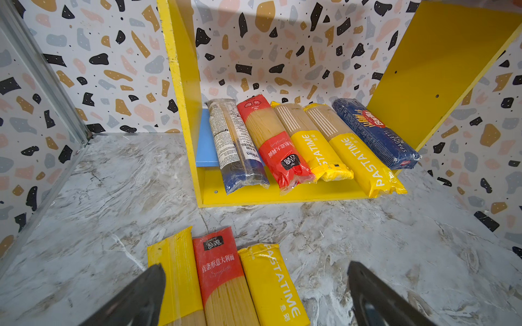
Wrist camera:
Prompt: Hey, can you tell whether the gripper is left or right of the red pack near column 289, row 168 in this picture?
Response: left

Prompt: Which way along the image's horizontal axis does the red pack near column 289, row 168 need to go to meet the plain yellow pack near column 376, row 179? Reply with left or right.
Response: right

